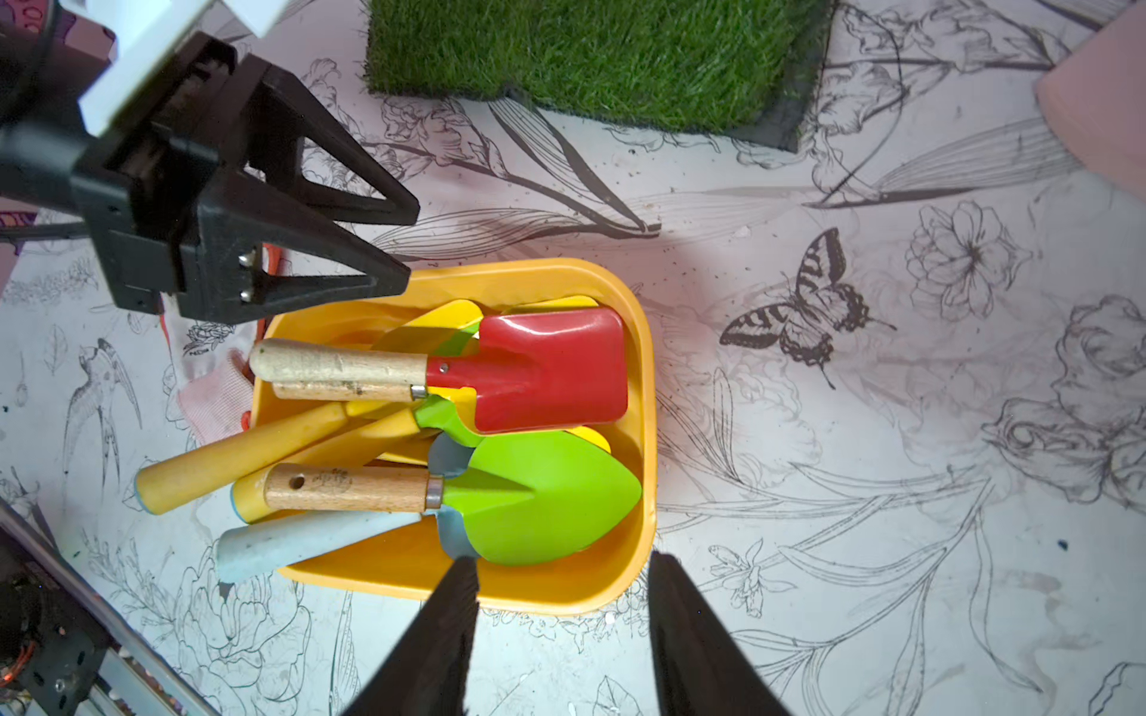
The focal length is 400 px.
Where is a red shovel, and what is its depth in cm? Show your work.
Location: (547, 374)
Endpoints: (278, 393), (625, 363)
Span in the image = √((625 - 278)² + (393 - 363)²) = 348 px
Actual span ≈ 19.1 cm
Depth = focal length × actual span / span in the image = 400 × 19.1 / 348 = 22.0 cm
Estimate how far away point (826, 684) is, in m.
0.21
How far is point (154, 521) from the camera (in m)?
0.34
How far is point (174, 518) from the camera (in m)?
0.34
